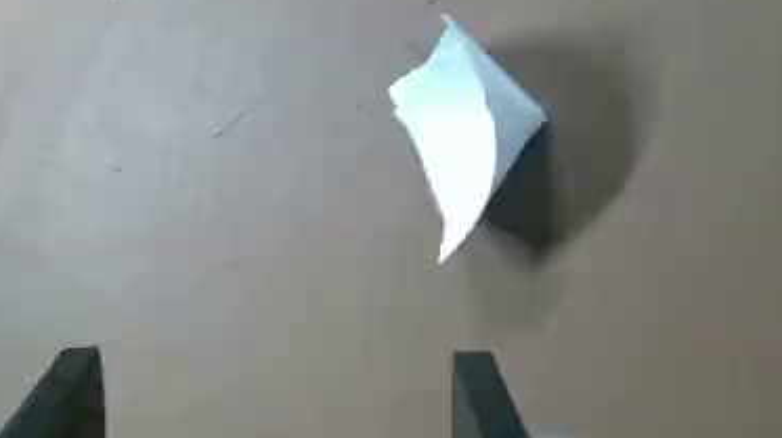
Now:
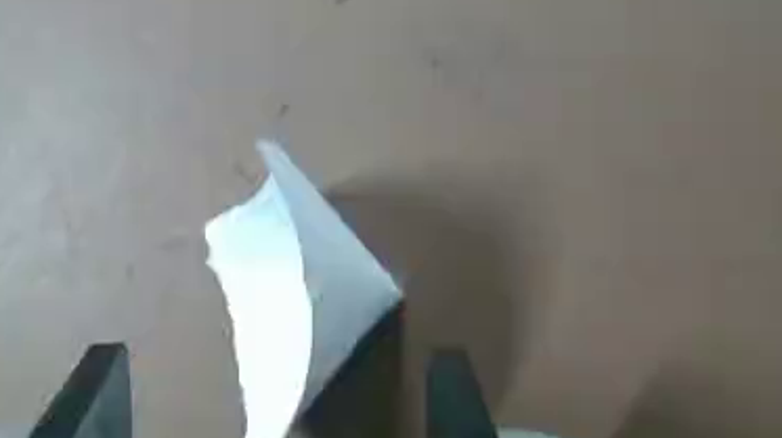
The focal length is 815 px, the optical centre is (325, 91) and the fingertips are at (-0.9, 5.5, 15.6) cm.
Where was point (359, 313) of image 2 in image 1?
[518, 132]
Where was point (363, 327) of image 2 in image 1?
[521, 142]
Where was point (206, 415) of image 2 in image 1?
[408, 220]
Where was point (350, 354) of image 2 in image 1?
[513, 162]
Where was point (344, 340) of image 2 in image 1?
[510, 152]
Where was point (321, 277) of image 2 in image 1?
[496, 103]
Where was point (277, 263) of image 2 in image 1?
[461, 103]
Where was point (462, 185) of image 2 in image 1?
[587, 33]
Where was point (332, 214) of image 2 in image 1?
[492, 63]
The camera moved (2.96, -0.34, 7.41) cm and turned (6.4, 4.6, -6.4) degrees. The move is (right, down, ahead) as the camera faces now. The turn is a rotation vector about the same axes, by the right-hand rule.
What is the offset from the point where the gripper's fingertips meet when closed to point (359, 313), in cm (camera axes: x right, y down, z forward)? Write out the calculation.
Match in image 1: (518, 132)
Lens distortion: small
With the camera's turn undone = (518, 132) rotated by (-6.4, -4.6, 6.4) degrees = (441, 240)
Parallax in x = 441 − 359 = 82 px
Pixels from centre = 441 − 325 = 116 px
Depth = (focal length × move right − pixels from centre × move ahead) ÷ parallax = (815 × 2.96 − 116 × 7.41) ÷ 82 = (2412.4 − 859.56) ÷ 82 = 1552.84 ÷ 82 = 18.9 cm
Right of the camera = (x − centre x) × depth ÷ focal length = (359 − 325) × 18.9 ÷ 815 = 0.8 cm
Down from the camera = (y − centre y) × depth ÷ focal length = (313 − 91) × 18.9 ÷ 815 = 5.1 cm
From the fingertips = (right, down, depth) − fingertips = (0.8, 5.1, 18.9) − (-0.9, 5.5, 15.6) = (1.7, -0.4, 3.3) cm
Between the fingers? no
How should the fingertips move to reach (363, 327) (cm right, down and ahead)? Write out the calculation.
Match in image 1: (521, 142)
Lens distortion: small
With the camera's turn undone = (521, 142) rotated by (-6.4, -4.6, 6.4) degrees = (443, 251)
Parallax in x = 443 − 363 = 80 px
Pixels from centre = 443 − 325 = 118 px
Depth = (focal length × move right − pixels from centre × move ahead) ÷ parallax = (815 × 2.96 − 118 × 7.41) ÷ 80 = (2412.4 − 874.38) ÷ 80 = 1538.02 ÷ 80 = 19.2 cm
Right of the camera = (x − centre x) × depth ÷ focal length = (363 − 325) × 19.2 ÷ 815 = 0.9 cm
Down from the camera = (y − centre y) × depth ÷ focal length = (327 − 91) × 19.2 ÷ 815 = 5.6 cm
From the fingertips = (right, down, depth) − fingertips = (0.9, 5.6, 19.2) − (-0.9, 5.5, 15.6) = (1.8, 0.1, 3.6) cm
Between the fingers? no
